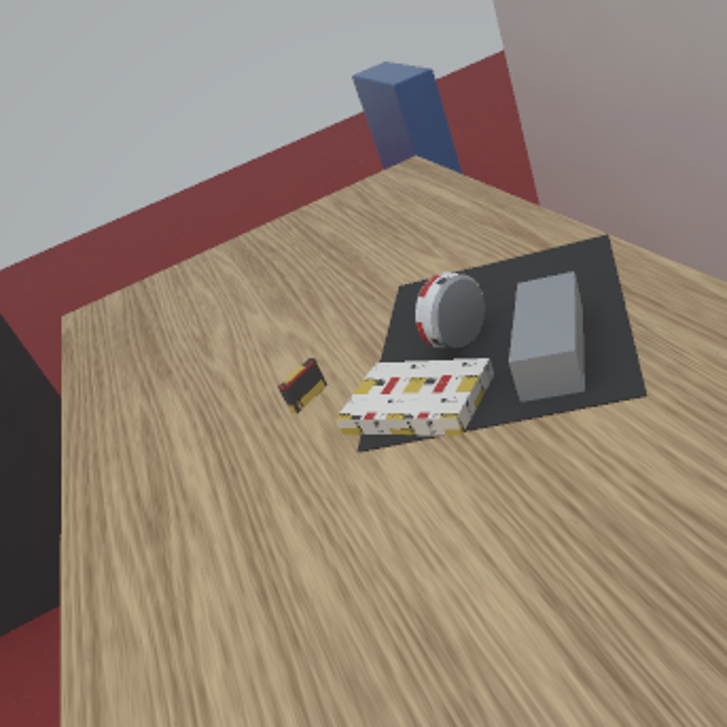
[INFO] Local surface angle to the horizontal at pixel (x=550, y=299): 0°
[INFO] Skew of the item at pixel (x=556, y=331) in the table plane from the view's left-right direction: 77°
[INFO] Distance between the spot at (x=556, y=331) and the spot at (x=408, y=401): 16.5 centimeters
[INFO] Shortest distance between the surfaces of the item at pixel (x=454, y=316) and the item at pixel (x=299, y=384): 12.7 centimeters
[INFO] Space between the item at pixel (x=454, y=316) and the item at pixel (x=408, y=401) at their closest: 2.5 centimeters
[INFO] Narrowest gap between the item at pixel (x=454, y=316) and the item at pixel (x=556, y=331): 4.1 centimeters
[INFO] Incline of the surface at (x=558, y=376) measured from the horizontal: 90°
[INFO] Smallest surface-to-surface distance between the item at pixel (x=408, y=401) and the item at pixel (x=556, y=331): 3.1 centimeters
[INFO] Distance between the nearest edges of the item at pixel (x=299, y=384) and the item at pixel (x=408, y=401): 7.3 centimeters
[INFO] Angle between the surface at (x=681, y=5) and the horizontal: 90°
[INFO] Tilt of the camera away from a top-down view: 62°
